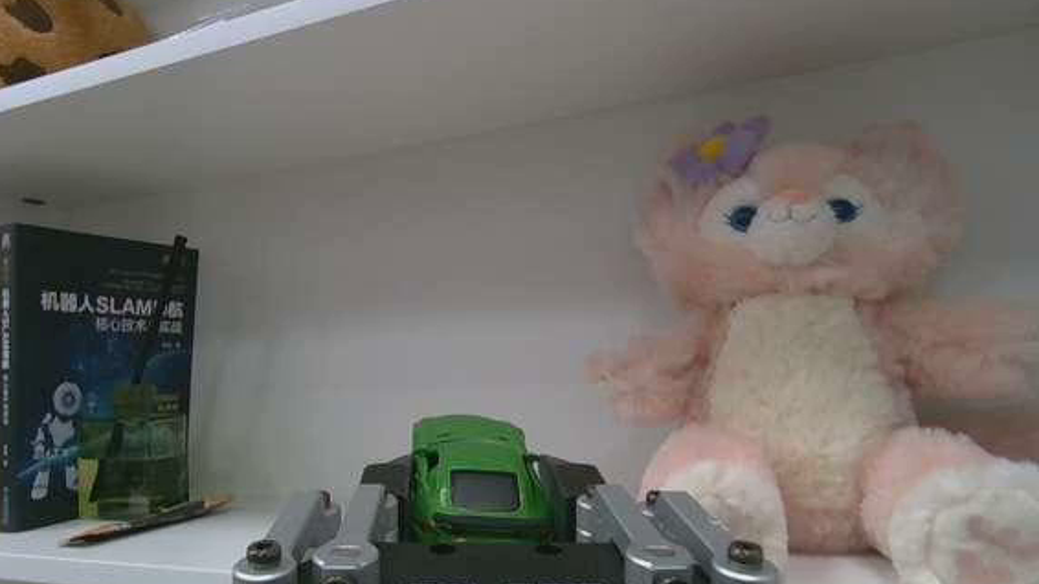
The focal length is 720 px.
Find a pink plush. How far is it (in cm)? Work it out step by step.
Pixel: (795, 254)
Endpoints: (815, 146), (815, 551)
Size in pixels = 551 - 146 = 405 px
Real size ≈ 24.0 cm
Depth = focal length * real size / size in pixels = 720 * 24.0 / 405 = 42.7 cm
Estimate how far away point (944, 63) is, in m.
0.50
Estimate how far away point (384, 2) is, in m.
0.41
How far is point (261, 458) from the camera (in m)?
0.71
